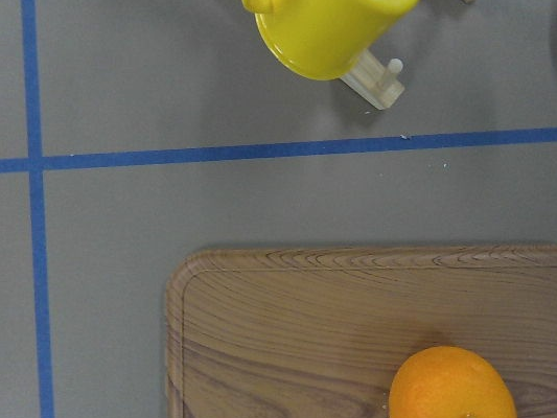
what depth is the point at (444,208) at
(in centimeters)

34.5 cm

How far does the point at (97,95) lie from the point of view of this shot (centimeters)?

35.0 cm

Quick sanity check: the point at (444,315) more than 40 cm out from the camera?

no

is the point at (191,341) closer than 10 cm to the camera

no

